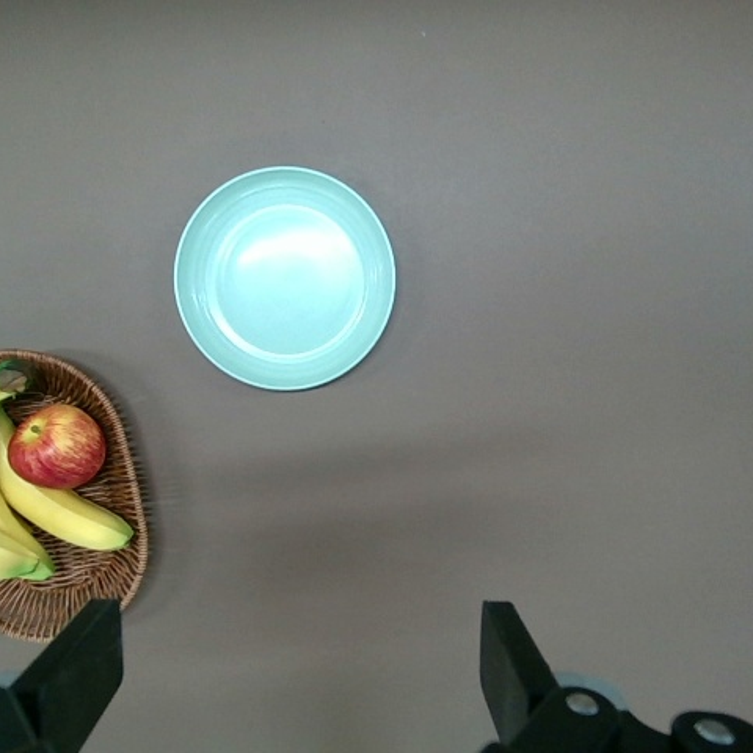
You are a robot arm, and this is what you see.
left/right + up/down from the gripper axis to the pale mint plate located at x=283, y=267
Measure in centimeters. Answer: left 4.5 cm, then up 13.4 cm
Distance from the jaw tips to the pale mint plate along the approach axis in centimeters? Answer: roughly 40.9 cm
